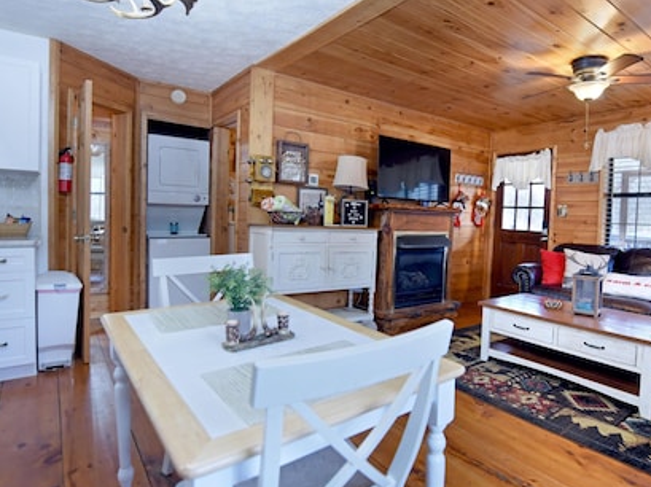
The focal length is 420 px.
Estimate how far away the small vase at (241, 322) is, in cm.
137.9
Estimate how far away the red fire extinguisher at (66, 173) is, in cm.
319.5
